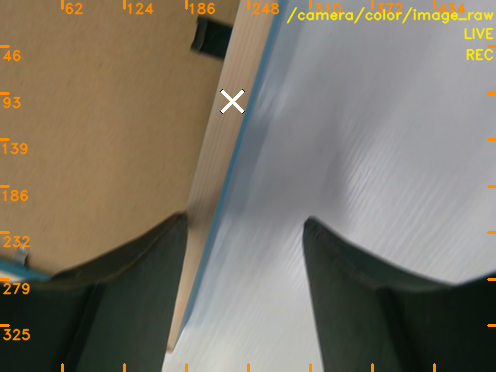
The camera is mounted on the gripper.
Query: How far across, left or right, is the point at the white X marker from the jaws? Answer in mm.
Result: 4 millimeters to the left
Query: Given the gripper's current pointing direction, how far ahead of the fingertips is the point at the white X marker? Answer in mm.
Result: 31 millimeters
